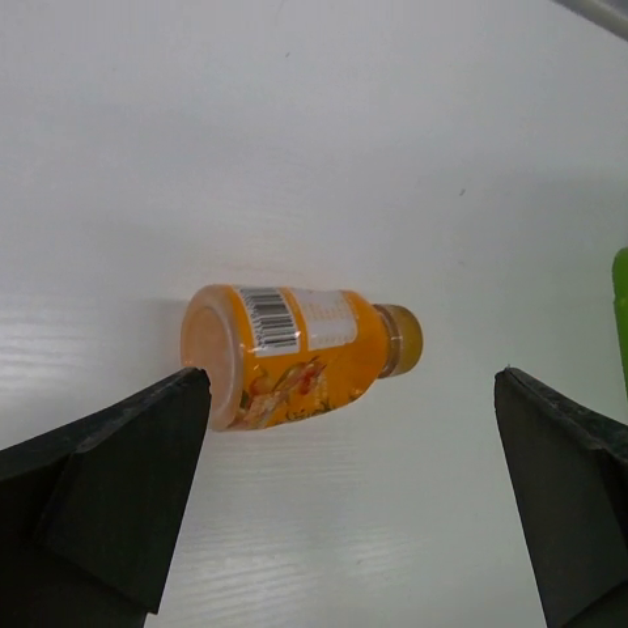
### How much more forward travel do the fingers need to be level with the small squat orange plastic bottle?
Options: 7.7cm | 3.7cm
3.7cm

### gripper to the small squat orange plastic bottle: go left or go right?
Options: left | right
left

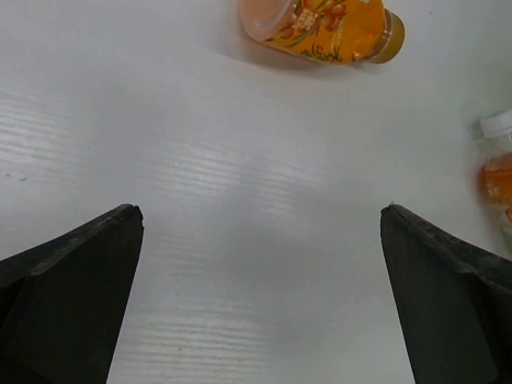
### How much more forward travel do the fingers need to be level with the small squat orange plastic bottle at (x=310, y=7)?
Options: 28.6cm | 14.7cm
14.7cm

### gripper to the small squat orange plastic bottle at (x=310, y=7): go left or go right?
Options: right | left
right

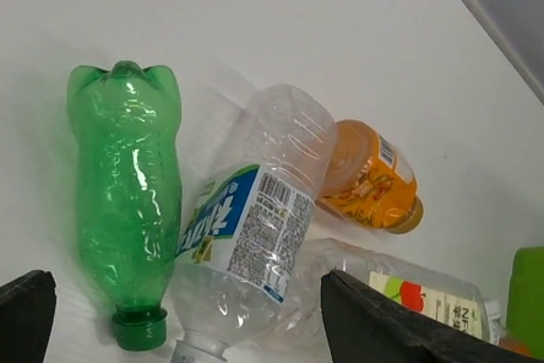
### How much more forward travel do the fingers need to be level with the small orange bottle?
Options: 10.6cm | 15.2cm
15.2cm

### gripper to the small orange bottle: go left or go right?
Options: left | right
right

